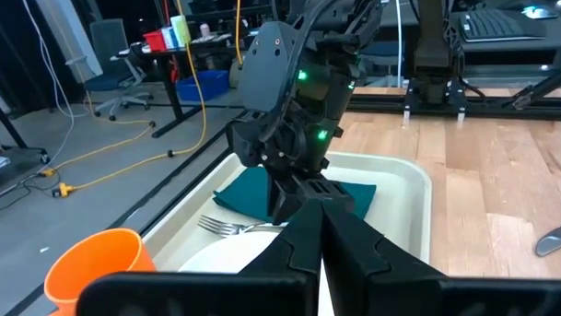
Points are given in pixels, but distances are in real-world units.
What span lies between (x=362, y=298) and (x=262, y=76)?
23.3 centimetres

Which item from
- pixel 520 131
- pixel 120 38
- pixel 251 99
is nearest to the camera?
pixel 251 99

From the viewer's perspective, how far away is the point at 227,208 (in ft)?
1.57

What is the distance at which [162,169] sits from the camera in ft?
7.97

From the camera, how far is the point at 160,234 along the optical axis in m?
0.42

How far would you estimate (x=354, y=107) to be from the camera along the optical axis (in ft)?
2.42

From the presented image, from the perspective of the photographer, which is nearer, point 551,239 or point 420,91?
point 551,239

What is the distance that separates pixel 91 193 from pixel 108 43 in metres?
2.18

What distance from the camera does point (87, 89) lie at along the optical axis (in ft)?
12.15

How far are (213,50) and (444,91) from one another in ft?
6.31

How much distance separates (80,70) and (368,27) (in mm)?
4880

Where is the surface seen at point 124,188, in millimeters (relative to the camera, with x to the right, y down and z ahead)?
(-1183, 231, 2261)

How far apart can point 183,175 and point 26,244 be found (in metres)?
1.04

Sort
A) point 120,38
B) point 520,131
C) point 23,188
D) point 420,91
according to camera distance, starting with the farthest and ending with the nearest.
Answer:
point 120,38 → point 23,188 → point 420,91 → point 520,131

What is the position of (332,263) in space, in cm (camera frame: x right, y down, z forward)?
(1.5, 3.0, 8.4)

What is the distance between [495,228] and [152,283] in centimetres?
45.1

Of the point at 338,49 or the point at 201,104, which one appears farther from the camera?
the point at 201,104

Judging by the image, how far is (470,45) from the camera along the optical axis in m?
0.85

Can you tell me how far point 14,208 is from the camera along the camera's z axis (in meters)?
2.23

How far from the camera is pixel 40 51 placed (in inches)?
153.93

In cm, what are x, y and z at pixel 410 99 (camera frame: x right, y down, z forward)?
(30.0, -13.4, 68.6)

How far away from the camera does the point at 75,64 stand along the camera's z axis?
401.8 cm

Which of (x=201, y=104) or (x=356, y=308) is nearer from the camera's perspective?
(x=356, y=308)
